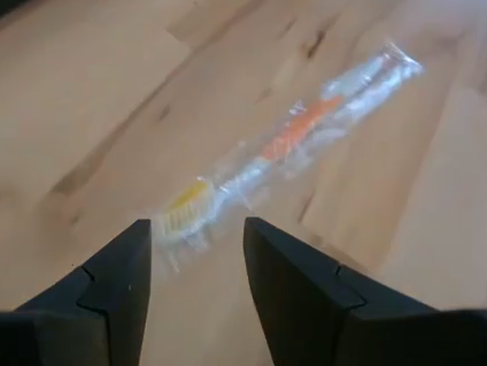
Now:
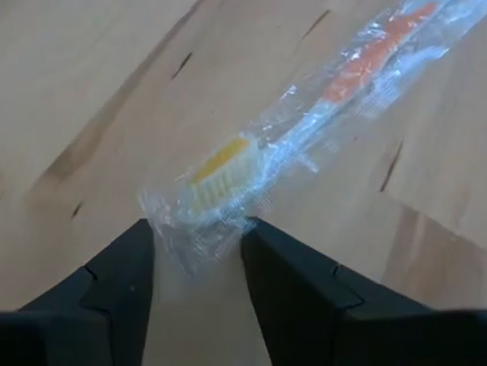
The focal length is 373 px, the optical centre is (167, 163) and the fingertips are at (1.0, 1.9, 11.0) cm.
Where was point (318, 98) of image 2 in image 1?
[257, 156]
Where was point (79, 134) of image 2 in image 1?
[81, 161]
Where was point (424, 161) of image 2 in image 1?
[328, 205]
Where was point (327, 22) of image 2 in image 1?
[269, 97]
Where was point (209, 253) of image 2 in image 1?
[179, 265]
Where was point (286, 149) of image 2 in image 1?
[233, 191]
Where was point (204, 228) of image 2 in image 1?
[174, 246]
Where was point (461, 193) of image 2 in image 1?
[352, 227]
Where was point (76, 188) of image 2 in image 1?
[77, 203]
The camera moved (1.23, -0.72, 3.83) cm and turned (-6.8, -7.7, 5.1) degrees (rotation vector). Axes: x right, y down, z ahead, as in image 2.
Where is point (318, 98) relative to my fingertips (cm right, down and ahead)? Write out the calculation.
In image 1: (257, 156)
Lens distortion: small
Corrected for the turn = (257, 156) rotated by (6.8, 7.7, -5.1) degrees = (310, 99)
Disparity in x = 310 - 318 = -8 px, too small to triangulate
Depth ≈ 12.4 cm
Right of the camera = (x - centre x) × depth / focal length = (318 - 167) × 12.4 / 373 = 5.0 cm
Down from the camera = (y - centre y) × depth / focal length = (98 - 163) × 12.4 / 373 = -2.2 cm
Offset = (right, down, depth) - fingertips = (5.0, -2.2, 12.4) - (1.0, 1.9, 11.0) = (4.0, -4.1, 1.4) cm
Between the fingers? no
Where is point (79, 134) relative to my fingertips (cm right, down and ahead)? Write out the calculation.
In image 1: (81, 161)
Lens distortion: small
Corrected for the turn = (81, 161) rotated by (6.8, 7.7, -5.1) degrees = (130, 122)
Disparity in x = 130 - 79 = 51 px
Pixels from centre = 130 - 167 = -37 px
Depth = (focal length × move right - pixels from centre × move ahead) / disparity = (373 × 1.23 - (-37) × 3.83) / 51 = (458.79 - (-141.71)) / 51 = 600.5 / 51 = 11.8 cm
Right of the camera = (x - centre x) × depth / focal length = (79 - 167) × 11.8 / 373 = -2.8 cm
Down from the camera = (y - centre y) × depth / focal length = (134 - 163) × 11.8 / 373 = -0.9 cm
Offset = (right, down, depth) - fingertips = (-2.8, -0.9, 11.8) - (1.0, 1.9, 11.0) = (-3.8, -2.8, 0.8) cm
Between the fingers? no
